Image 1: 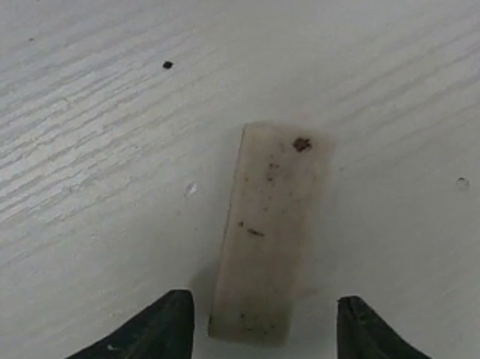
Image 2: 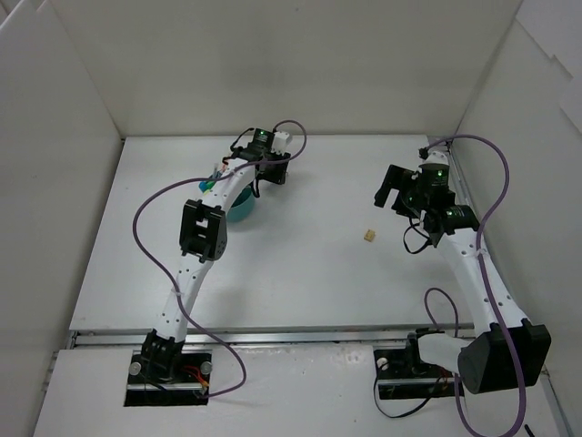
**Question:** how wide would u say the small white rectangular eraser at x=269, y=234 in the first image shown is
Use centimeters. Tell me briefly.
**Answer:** Something like 2.0 centimeters.

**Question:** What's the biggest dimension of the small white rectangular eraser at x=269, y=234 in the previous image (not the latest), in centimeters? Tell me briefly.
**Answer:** Probably 5.6 centimeters.

